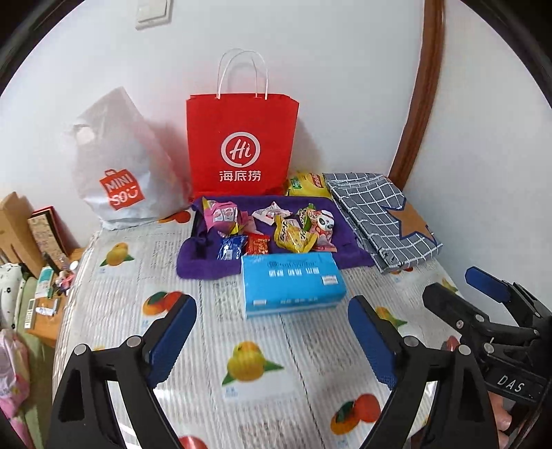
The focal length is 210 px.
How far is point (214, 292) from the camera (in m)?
0.34
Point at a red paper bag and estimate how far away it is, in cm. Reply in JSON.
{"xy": [240, 136], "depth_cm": 40.6}
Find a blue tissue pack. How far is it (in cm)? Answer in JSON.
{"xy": [278, 283], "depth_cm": 30.1}
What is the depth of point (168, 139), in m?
0.46
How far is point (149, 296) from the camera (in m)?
0.32
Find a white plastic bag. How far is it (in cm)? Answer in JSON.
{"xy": [123, 173], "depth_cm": 34.0}
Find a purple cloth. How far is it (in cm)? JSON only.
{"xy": [196, 262], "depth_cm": 34.1}
